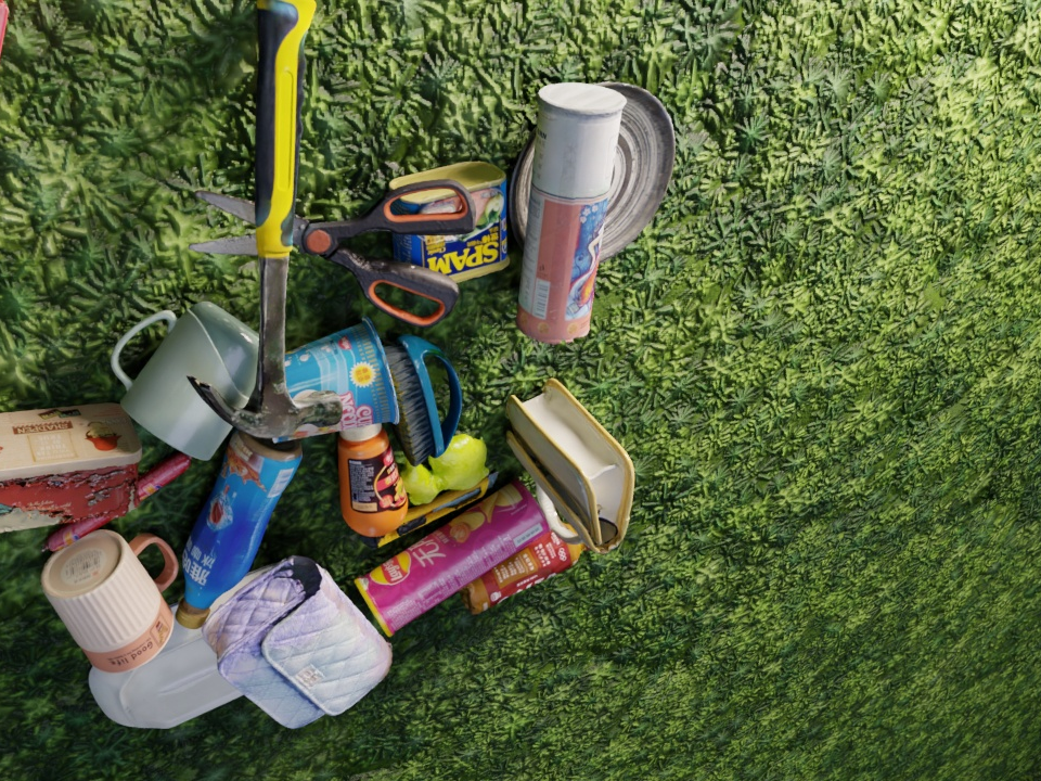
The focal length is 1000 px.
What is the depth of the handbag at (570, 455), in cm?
101.9
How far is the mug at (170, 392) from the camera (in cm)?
79.4
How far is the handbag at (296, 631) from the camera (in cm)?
98.2
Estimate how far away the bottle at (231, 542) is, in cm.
91.9
